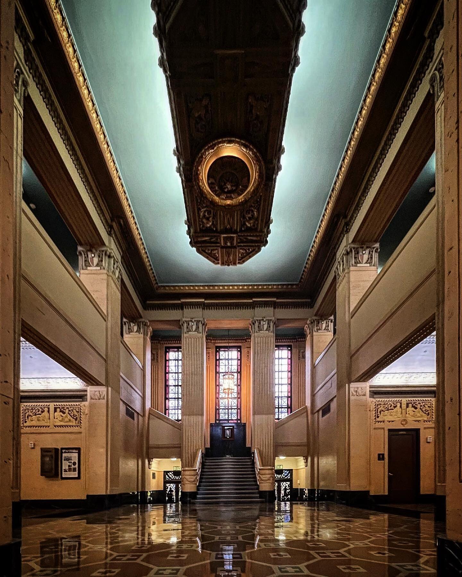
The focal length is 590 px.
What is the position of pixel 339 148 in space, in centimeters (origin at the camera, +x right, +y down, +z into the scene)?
(192, -248, 1048)

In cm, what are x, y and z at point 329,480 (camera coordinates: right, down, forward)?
(262, 512, 1573)

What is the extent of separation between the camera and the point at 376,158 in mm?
10086

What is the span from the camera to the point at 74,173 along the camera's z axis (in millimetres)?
9945

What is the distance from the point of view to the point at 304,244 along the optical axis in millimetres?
15094

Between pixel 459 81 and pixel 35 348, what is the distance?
923 cm

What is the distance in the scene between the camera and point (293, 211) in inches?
513

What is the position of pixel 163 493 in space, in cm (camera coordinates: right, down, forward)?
(-254, 770, 2219)

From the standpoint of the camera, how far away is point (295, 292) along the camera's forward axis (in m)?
18.6

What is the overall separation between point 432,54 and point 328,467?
11.7 m

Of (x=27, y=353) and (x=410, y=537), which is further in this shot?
(x=27, y=353)

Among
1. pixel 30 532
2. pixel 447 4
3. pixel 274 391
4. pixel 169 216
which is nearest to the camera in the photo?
pixel 447 4

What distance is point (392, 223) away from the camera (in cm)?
1270

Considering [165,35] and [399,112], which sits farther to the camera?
[399,112]

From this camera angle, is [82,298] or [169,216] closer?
[82,298]

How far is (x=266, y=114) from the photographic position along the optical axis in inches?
340

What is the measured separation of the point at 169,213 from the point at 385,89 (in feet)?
20.0

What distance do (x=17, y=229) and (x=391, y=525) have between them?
6528 millimetres

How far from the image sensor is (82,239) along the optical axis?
1237cm

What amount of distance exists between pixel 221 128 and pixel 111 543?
5910 mm

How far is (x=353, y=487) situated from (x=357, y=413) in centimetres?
156

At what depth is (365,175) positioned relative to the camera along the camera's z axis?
35.8 feet

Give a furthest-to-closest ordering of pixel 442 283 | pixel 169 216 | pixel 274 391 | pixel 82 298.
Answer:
1. pixel 274 391
2. pixel 169 216
3. pixel 82 298
4. pixel 442 283
